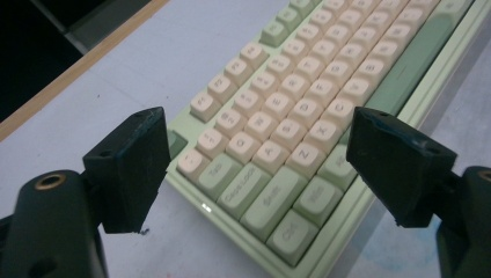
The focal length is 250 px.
Give the position of the Ctrl key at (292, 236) in the camera frame (x forward, y right, z up), in meters.
[0.122, 0.023, -0.048]
